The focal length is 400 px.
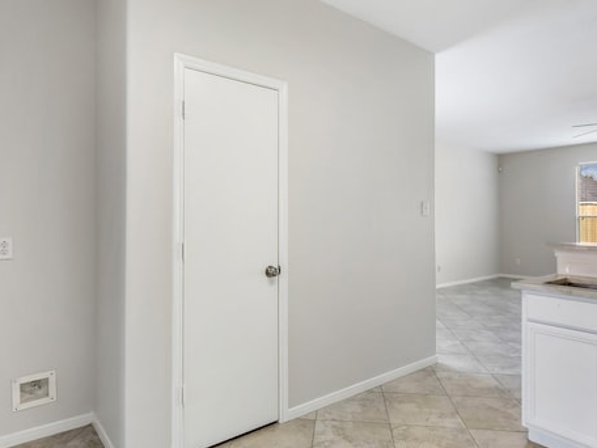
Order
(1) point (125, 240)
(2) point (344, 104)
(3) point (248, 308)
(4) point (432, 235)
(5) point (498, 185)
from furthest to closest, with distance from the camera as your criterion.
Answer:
(5) point (498, 185) > (4) point (432, 235) > (2) point (344, 104) > (3) point (248, 308) > (1) point (125, 240)

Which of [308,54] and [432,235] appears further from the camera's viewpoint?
[432,235]

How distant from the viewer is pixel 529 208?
859 centimetres

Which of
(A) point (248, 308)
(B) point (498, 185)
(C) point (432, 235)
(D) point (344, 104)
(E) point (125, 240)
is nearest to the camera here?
(E) point (125, 240)

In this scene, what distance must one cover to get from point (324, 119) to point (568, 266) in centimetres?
182

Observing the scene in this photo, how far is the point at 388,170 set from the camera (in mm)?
3136

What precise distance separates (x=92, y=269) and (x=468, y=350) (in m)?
3.38

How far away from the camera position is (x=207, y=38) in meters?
2.12

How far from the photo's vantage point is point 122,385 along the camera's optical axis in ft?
6.39

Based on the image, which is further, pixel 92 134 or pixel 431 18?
pixel 431 18

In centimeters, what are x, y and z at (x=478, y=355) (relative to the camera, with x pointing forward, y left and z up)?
(377, -165, -120)

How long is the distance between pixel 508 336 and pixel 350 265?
261 centimetres

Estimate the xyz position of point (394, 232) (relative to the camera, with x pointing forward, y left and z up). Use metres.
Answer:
(3.20, -0.77, -0.06)

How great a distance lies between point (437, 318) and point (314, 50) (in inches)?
153

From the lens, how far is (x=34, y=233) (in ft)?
7.42

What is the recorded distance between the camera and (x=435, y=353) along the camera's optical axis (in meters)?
3.58

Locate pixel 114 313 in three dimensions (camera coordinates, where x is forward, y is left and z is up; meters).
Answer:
(2.07, 0.95, -0.46)

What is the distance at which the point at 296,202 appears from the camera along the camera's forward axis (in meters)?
2.56

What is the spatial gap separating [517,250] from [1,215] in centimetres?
924

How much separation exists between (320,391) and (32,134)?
239cm

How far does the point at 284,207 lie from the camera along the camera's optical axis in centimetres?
248

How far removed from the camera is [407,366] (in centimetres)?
332

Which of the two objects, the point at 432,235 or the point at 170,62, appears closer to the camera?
the point at 170,62
